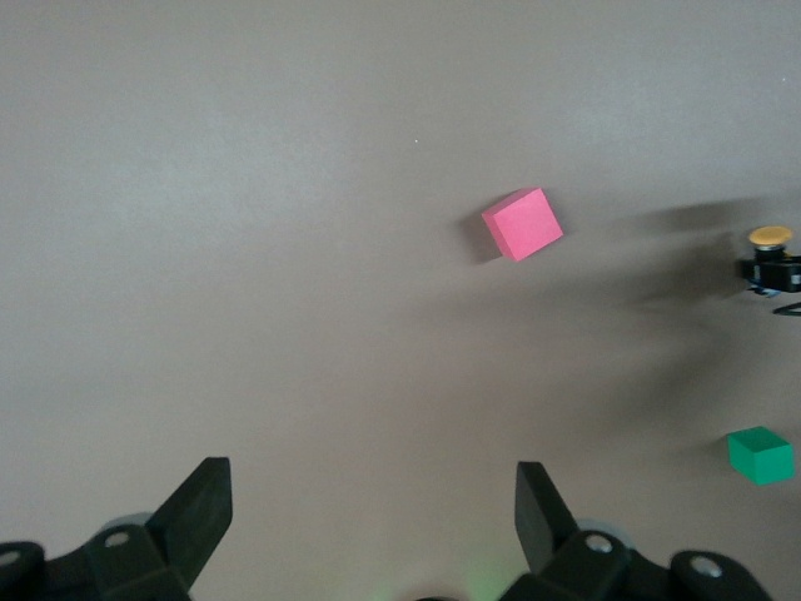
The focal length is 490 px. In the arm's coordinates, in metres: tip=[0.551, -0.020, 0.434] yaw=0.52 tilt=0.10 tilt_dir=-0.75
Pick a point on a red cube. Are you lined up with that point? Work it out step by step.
Red cube: pixel (525, 224)
Spot straight below the gripper: (384, 291)
Offset right in the image ≈ 0.154 m
Offset up in the image ≈ 0.079 m
Image right, in the arm's axes = (cos(yaw), sin(yaw)) = (cos(0.52), sin(0.52)) = (0.868, 0.497)
Image up, in the arm's axes = (-sin(yaw), cos(yaw)) = (-0.497, 0.868)
Move = offset right · image right + offset up · image up = 0.154 · (0.868, 0.497) + 0.079 · (-0.497, 0.868) = (0.094, 0.145) m
Target = tip + move = (0.551, -0.020) + (0.094, 0.145) = (0.645, 0.125) m
Length of the move = √(0.094² + 0.145²) = 0.173 m
Lined up (within 0.02 m)? 0.173 ≥ 0.02, so no
